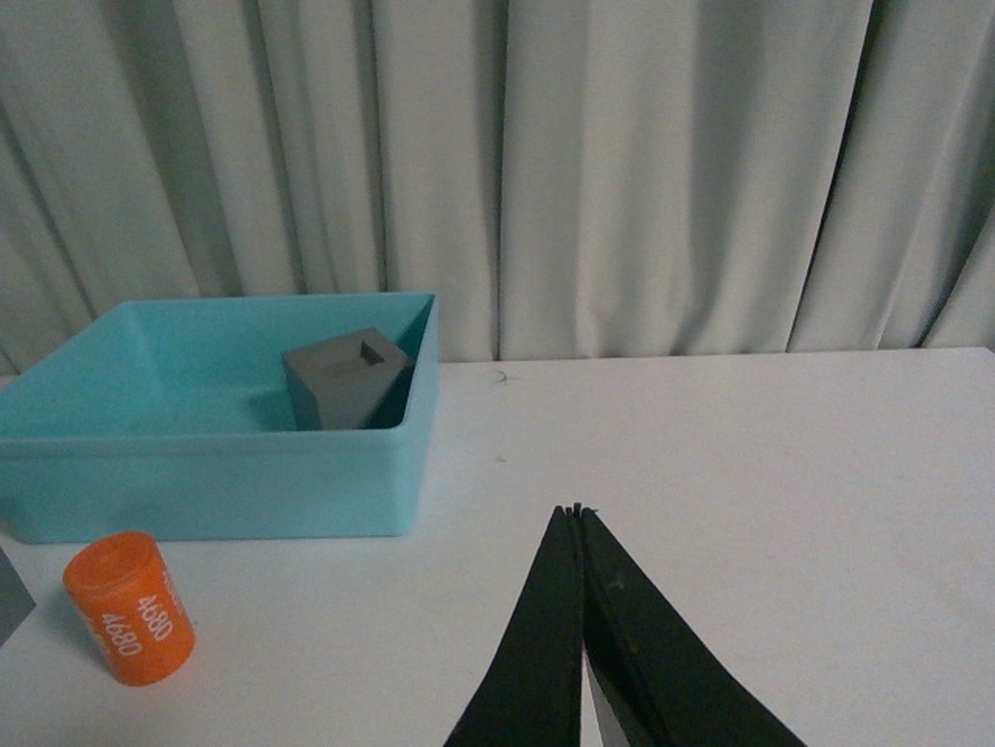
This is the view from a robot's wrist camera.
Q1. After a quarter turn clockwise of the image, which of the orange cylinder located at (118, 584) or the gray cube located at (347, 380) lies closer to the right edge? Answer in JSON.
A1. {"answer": "the gray cube"}

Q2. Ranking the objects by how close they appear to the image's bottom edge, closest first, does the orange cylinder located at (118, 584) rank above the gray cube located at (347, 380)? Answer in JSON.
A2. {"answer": "yes"}

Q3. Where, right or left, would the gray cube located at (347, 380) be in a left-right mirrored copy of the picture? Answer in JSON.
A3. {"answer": "right"}

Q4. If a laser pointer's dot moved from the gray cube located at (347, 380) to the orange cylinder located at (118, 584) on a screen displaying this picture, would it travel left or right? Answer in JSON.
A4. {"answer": "left"}

